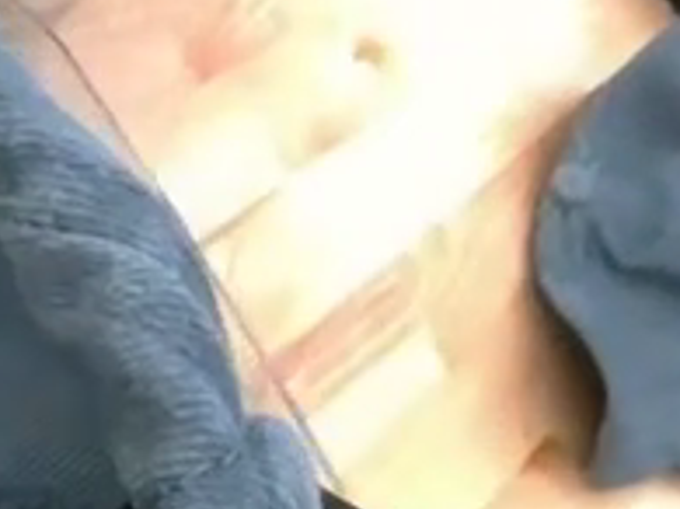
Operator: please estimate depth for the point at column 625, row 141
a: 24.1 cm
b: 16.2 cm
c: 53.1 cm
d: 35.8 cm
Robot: c
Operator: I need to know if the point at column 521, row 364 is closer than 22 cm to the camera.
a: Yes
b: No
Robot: b
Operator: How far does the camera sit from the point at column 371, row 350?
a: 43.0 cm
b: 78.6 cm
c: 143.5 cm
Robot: a
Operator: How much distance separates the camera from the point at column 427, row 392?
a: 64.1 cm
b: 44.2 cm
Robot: b
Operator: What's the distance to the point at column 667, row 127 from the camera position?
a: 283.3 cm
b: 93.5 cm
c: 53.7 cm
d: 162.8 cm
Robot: c
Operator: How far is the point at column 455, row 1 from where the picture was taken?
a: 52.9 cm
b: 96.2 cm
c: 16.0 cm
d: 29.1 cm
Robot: a
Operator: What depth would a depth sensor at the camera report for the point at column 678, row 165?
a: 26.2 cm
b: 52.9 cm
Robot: b
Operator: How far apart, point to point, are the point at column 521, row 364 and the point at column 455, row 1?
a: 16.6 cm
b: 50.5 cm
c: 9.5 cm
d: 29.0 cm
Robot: a
